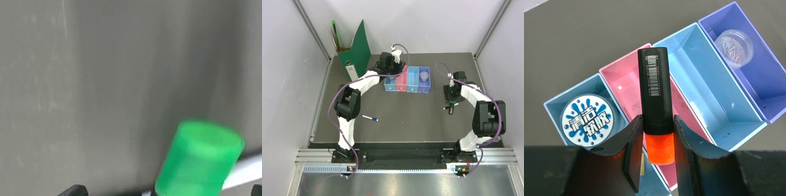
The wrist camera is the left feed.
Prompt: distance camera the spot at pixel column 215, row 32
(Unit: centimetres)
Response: That's 15.1 cm.

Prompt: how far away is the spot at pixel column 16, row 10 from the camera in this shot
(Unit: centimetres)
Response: 15.4 cm or so.

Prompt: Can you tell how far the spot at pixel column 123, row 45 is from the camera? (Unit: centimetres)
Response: Its depth is about 15.6 cm.

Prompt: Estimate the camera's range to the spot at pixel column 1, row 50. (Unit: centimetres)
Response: The spot at pixel column 1, row 50 sits about 16.0 cm away.

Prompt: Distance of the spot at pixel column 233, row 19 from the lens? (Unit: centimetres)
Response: Somewhere near 14.9 cm.

